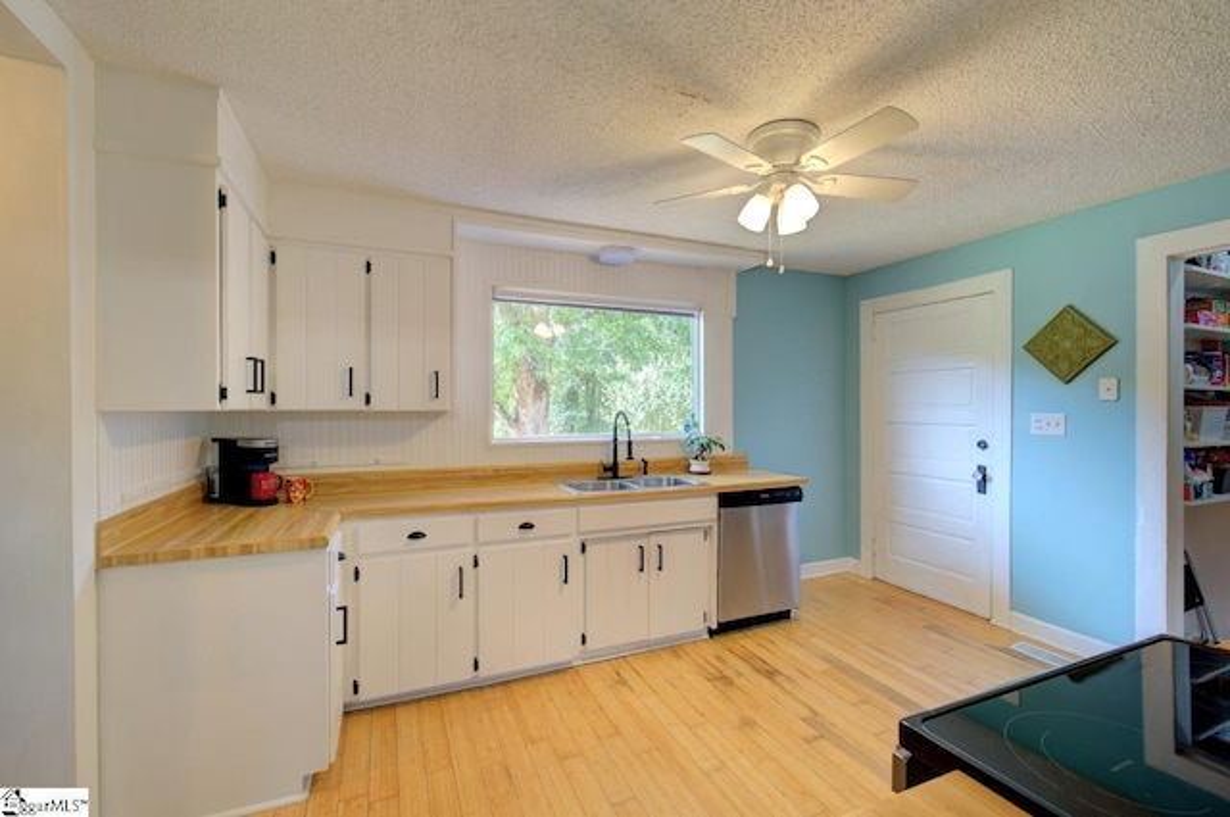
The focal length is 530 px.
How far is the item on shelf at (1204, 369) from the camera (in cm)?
291.9
